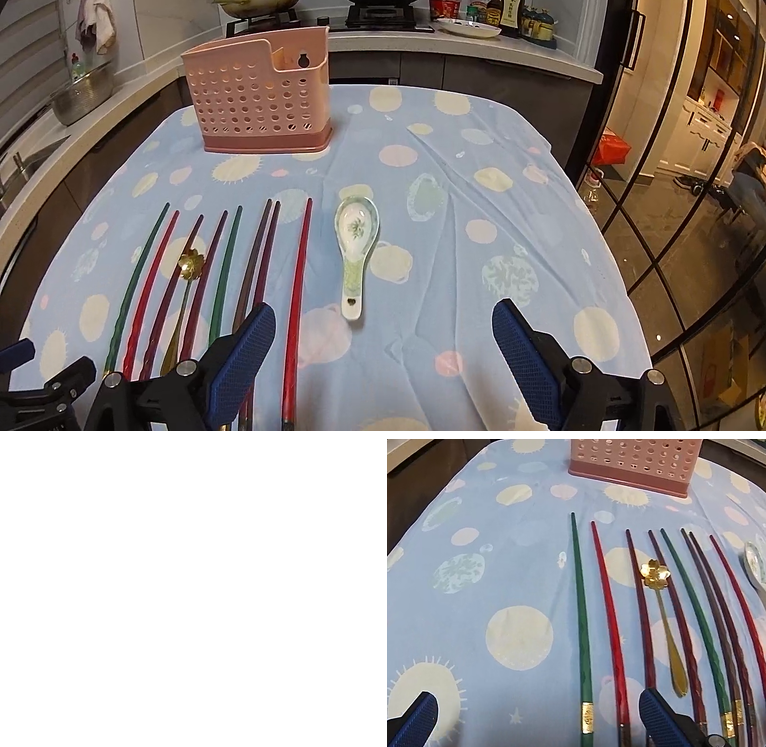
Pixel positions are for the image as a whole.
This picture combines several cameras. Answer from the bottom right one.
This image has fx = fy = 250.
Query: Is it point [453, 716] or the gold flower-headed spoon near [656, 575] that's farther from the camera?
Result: the gold flower-headed spoon near [656, 575]
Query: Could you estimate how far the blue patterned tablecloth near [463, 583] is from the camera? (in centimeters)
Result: roughly 19.7 centimetres
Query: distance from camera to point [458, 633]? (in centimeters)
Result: roughly 16.8 centimetres
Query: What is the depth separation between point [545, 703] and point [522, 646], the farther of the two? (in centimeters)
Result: roughly 2.3 centimetres
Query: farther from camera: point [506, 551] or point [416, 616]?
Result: point [506, 551]
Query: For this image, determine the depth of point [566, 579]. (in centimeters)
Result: roughly 20.7 centimetres
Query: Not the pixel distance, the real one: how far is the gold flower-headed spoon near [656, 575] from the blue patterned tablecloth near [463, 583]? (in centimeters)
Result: roughly 16.8 centimetres
